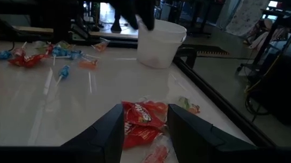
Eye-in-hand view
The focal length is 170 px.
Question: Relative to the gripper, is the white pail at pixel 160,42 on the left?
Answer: no

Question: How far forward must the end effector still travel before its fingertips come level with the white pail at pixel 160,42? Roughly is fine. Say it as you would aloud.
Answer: three hundred sixty-nine millimetres

